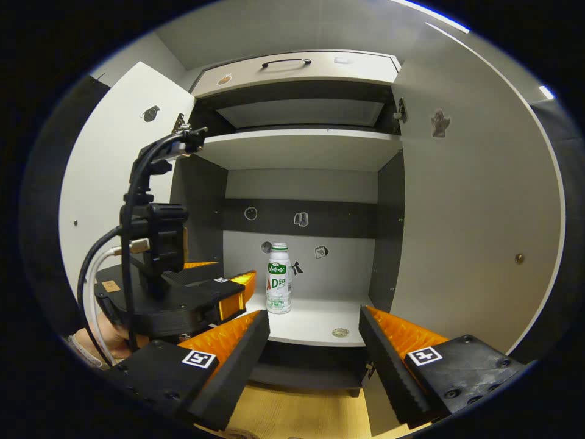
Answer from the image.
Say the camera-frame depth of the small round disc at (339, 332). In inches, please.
13.4 inches
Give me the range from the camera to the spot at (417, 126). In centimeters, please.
22.4 centimeters
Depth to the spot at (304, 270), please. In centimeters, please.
56.7 centimeters
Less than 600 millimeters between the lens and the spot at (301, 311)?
Yes
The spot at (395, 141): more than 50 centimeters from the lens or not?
No
